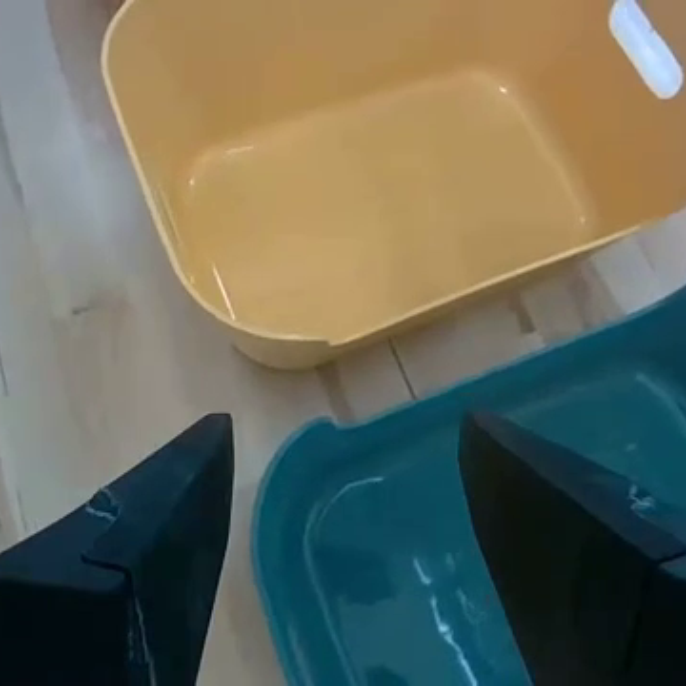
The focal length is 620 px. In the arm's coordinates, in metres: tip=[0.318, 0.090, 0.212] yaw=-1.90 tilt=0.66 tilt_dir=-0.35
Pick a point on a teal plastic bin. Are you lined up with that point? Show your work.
Teal plastic bin: at (679, 404)
Going straight down, the gripper lands at: (316, 500)
Error right in the image ≈ 0.205 m
Error up in the image ≈ 0.053 m
Image right, in the arm's axes = (cos(yaw), sin(yaw)) = (cos(-1.90), sin(-1.90)) = (-0.323, -0.946)
Image up, in the arm's axes = (-sin(yaw), cos(yaw)) = (0.946, -0.323)
Move = error right × image right + error up × image up = 0.205 × (-0.323, -0.946) + 0.053 × (0.946, -0.323) = (-0.016, -0.211) m
Goal = tip + move = (0.318, 0.090) + (-0.016, -0.211) = (0.302, -0.121) m
Distance to move = √((-0.016)² + (-0.211)²) = 0.212 m
Lined up (within 0.02 m)? 0.212 ≥ 0.02, so no
